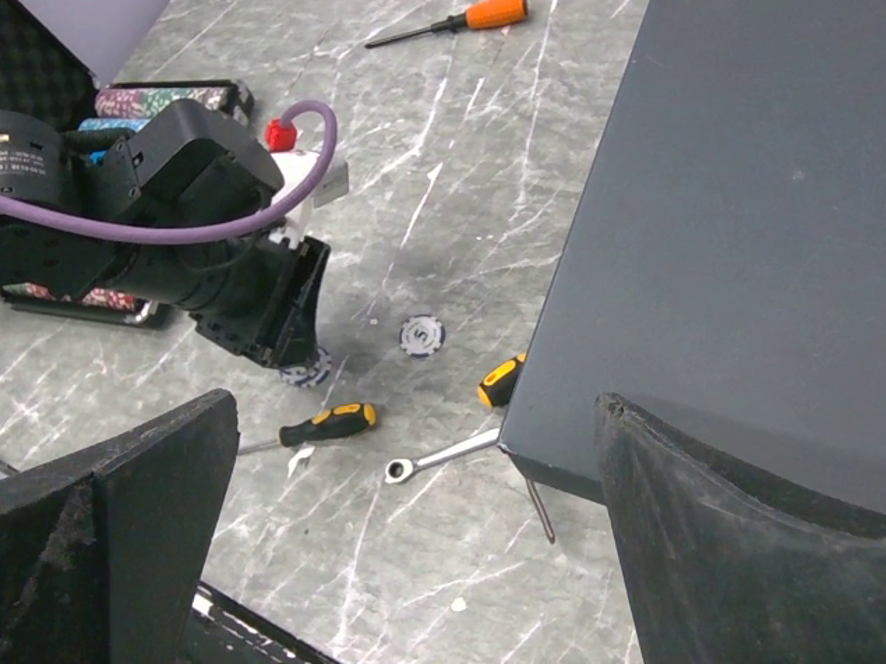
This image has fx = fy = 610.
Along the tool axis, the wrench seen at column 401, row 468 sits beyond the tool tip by 0.14 m.
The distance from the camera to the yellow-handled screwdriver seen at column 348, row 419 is 0.49 m.
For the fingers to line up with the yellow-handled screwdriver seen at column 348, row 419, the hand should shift 0.07 m to the left.
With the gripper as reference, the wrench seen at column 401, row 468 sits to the left.
